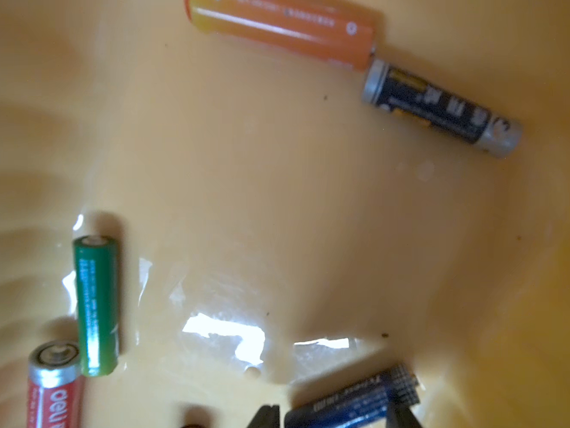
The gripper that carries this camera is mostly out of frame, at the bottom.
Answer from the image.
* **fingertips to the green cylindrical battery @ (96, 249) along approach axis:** 10 mm
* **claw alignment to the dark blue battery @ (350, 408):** 7 mm to the right; 1 mm up
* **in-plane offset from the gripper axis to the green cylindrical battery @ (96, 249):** 66 mm to the left; 53 mm up
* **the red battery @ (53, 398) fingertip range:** 89 mm
